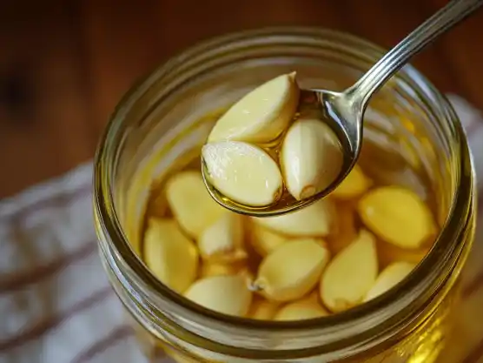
the jar mouth at x=206, y=317 width (real): 8 cm
range the jar mouth at x=206, y=317 to the peeled garlic clove at x=260, y=112: 5 cm
